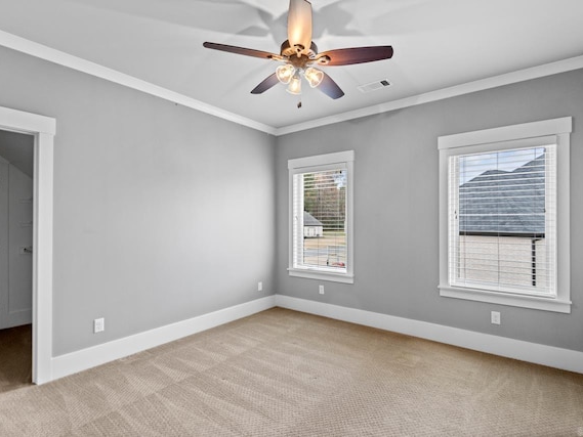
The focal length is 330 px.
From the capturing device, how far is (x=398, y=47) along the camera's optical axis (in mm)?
2725

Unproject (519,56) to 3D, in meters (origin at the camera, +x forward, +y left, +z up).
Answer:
(2.84, -1.99, 1.41)

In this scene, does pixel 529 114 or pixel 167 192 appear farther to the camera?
pixel 167 192

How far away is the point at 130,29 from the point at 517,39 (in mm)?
2985

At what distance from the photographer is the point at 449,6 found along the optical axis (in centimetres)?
221

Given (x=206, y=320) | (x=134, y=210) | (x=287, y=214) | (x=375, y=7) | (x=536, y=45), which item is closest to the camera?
(x=375, y=7)

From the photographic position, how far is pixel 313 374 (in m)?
2.91

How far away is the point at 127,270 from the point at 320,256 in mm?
2466

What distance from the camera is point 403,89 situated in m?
3.56

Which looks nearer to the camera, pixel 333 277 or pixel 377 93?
pixel 377 93

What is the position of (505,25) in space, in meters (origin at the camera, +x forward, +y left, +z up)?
(2.40, -1.57, 1.42)

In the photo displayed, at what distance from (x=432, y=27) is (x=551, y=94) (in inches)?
57.2

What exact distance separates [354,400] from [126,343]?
226cm

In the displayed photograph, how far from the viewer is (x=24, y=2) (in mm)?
2244

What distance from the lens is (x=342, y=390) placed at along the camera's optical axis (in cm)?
263

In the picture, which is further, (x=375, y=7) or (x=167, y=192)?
(x=167, y=192)

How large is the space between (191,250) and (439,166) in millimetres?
2968

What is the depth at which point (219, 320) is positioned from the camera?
4232 mm

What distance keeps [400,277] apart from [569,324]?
1.57 metres

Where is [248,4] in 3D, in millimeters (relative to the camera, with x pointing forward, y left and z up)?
(2209, 281, 1412)

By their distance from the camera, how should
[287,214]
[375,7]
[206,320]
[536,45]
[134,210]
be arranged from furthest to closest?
[287,214], [206,320], [134,210], [536,45], [375,7]

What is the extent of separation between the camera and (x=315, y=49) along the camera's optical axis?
87.5 inches

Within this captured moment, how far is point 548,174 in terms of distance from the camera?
3.01 m
